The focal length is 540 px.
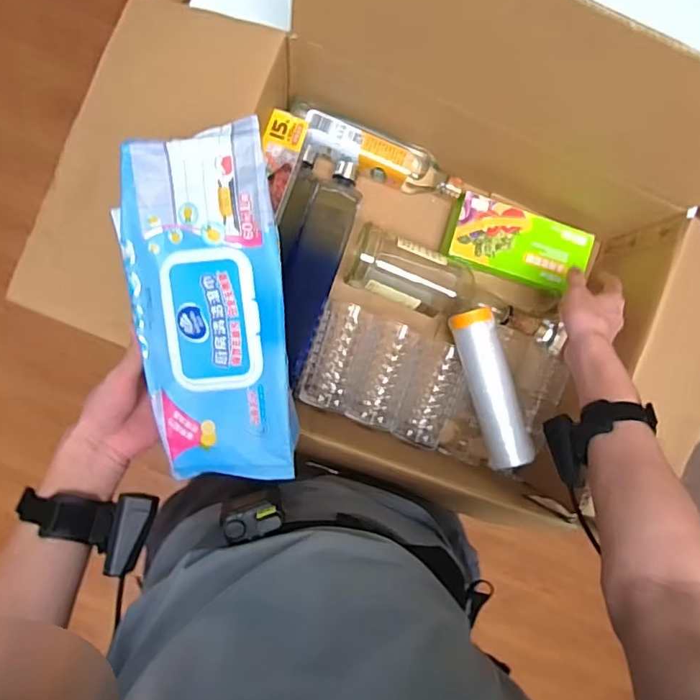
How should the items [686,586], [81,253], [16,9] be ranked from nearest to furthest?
[686,586]
[81,253]
[16,9]

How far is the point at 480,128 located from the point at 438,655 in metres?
0.601

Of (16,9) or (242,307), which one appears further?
(16,9)

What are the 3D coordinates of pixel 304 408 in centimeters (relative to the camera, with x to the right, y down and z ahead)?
(-6.0, 7.8, 71.9)

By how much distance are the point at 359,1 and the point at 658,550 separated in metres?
0.542

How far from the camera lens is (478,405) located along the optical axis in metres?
0.688

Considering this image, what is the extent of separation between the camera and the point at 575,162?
2.219 feet

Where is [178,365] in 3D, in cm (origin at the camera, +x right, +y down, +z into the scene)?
(-14.6, 1.3, 46.5)

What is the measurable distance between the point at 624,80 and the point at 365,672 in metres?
0.533

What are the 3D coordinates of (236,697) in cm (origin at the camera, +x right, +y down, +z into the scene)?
(-6.3, 19.4, 30.2)

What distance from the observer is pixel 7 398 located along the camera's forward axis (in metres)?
1.556

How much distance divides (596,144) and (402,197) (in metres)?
0.264

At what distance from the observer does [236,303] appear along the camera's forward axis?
45.2 cm

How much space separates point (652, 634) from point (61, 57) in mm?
1809

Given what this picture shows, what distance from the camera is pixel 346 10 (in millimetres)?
537

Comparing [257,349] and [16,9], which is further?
[16,9]

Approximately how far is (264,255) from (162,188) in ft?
0.330

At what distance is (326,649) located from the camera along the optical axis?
353 millimetres

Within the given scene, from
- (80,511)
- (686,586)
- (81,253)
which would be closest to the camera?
(686,586)

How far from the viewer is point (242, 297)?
1.487ft

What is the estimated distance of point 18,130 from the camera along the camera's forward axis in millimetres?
1466

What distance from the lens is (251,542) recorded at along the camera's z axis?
0.470m

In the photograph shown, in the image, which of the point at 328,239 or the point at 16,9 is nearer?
the point at 328,239
